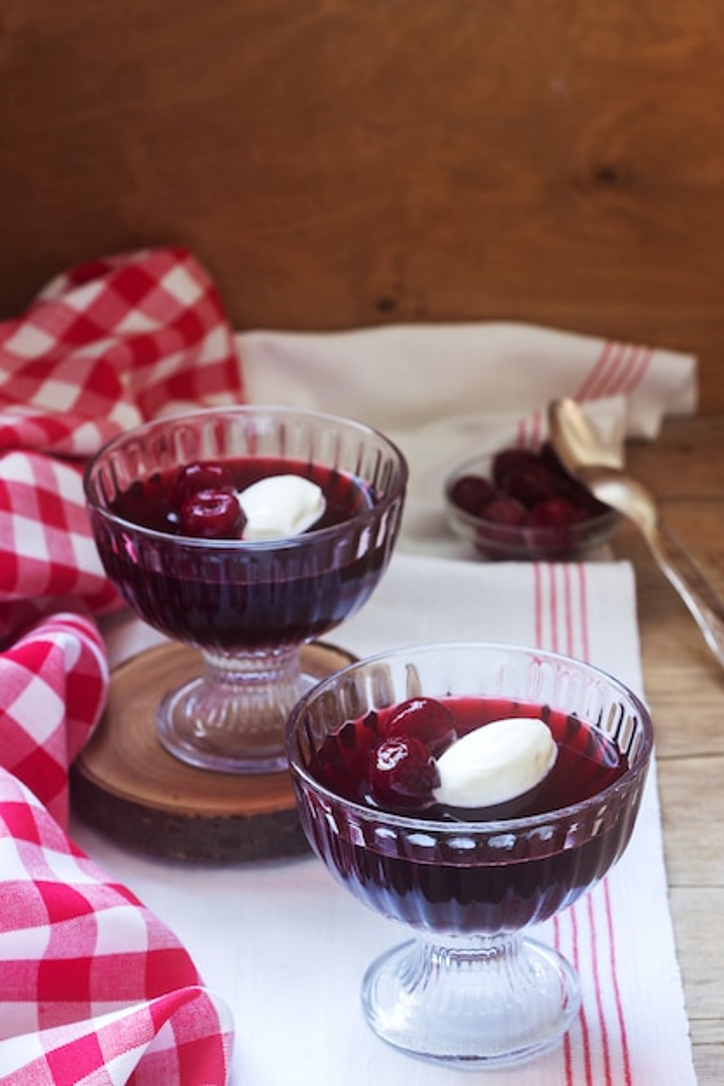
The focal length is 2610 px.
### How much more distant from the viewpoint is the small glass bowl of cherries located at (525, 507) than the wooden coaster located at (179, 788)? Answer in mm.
The small glass bowl of cherries located at (525, 507) sits 165mm further back.

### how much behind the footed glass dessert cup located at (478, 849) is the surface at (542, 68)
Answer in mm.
I'd say 333mm.

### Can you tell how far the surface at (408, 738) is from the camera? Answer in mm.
Somewhere near 713mm.

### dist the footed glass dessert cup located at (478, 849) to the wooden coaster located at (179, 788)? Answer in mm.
It comes to 155mm.

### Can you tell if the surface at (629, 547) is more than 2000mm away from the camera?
no

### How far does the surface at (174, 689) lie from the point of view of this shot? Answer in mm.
About 872mm from the camera.

